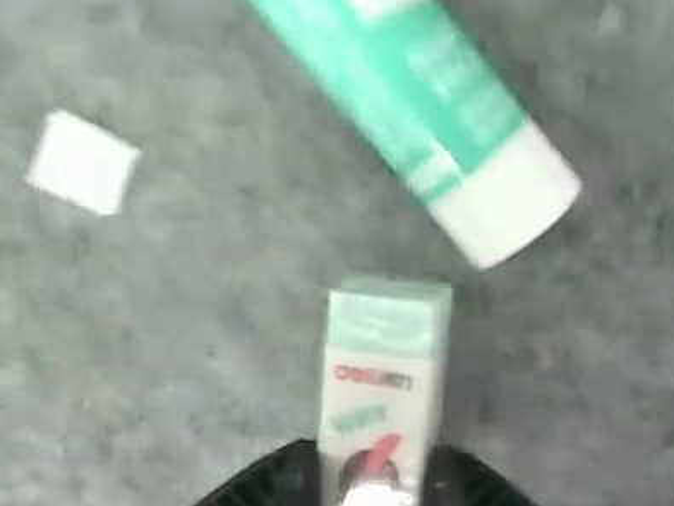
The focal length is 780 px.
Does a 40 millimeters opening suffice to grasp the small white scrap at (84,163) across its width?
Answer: Yes
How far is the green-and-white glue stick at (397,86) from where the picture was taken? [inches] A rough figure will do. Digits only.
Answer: 4
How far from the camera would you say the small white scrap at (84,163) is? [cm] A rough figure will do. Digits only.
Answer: 13
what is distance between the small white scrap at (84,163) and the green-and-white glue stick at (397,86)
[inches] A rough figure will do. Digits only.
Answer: 2
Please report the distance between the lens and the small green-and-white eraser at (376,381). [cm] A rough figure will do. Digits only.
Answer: 12
